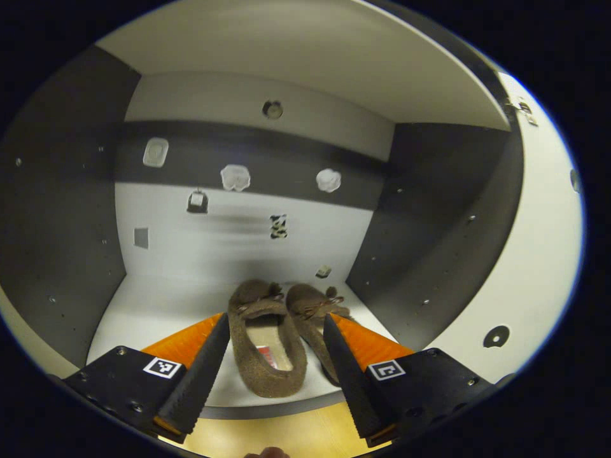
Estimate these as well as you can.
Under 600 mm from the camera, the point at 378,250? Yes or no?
Yes
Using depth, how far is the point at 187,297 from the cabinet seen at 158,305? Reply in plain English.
About 57 mm.
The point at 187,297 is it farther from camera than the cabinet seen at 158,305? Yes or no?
Yes
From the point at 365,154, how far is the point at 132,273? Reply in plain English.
I get 500 mm.
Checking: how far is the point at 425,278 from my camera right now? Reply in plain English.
Around 283 mm.
